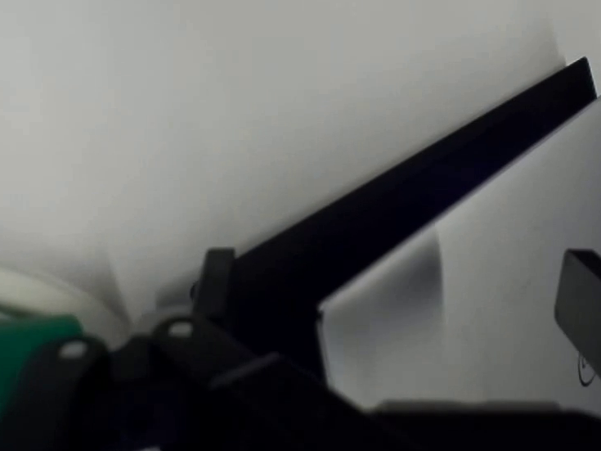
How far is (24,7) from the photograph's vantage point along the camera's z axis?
0.556 ft

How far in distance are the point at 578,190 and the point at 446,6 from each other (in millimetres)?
122

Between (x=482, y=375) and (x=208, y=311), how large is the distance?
0.417 feet

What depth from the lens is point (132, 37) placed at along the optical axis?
7.61 inches

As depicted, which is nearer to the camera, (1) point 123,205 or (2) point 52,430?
(2) point 52,430

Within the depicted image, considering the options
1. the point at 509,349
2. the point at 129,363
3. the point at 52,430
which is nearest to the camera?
the point at 52,430

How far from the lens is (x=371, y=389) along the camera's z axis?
0.171 m

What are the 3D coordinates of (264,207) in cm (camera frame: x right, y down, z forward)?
(-1.4, -0.7, 22.8)

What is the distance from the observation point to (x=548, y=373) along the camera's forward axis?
25.3 centimetres

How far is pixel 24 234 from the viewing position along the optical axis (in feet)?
0.547

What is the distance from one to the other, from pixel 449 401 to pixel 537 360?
0.065 metres

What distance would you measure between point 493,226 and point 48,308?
0.154m

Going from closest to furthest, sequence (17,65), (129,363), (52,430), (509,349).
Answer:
(52,430) → (129,363) → (17,65) → (509,349)

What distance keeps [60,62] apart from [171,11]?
46mm

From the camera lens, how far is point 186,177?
20.4 centimetres

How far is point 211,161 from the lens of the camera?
0.696 feet

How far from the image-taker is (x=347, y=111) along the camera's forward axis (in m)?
0.264

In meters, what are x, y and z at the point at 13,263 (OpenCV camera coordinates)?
(-0.079, 0.011, 0.164)

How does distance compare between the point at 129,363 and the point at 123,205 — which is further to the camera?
the point at 123,205

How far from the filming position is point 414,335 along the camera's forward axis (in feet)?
0.610

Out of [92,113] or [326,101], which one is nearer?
[92,113]

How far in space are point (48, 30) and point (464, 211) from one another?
0.145m

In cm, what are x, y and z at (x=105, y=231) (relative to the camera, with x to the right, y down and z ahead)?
(-6.0, 0.2, 18.3)
